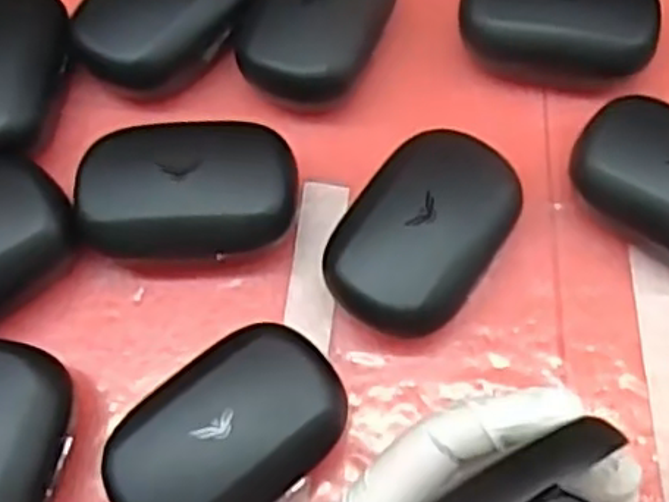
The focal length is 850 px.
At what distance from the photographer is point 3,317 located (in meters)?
0.351

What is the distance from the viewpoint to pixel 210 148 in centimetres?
33.9

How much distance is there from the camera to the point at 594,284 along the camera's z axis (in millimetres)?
345

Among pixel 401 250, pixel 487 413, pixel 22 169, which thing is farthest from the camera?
pixel 22 169

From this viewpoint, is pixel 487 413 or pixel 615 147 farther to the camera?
pixel 615 147

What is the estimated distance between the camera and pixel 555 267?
0.349m

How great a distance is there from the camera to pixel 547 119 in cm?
37.6

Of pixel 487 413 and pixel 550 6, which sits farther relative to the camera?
pixel 550 6

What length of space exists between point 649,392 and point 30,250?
0.806 feet

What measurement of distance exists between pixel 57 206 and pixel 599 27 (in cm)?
23.5

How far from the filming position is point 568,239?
35.2cm

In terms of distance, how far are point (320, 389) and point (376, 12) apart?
0.167 m

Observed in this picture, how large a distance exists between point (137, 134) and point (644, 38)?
216 mm

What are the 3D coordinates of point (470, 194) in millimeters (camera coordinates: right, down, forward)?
(52, -22, 324)

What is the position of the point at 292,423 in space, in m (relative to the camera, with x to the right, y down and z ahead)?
(-0.014, 0.059, 0.299)

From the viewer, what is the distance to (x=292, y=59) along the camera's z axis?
355mm

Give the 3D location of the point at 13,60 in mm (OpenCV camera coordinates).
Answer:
(-135, -80, 365)

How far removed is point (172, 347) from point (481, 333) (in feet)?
0.408

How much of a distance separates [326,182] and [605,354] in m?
0.136

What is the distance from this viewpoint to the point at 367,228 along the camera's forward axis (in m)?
0.326

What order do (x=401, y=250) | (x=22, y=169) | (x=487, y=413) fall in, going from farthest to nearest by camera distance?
(x=22, y=169) > (x=401, y=250) > (x=487, y=413)

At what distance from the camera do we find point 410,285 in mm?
313

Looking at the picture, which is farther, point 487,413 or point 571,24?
point 571,24
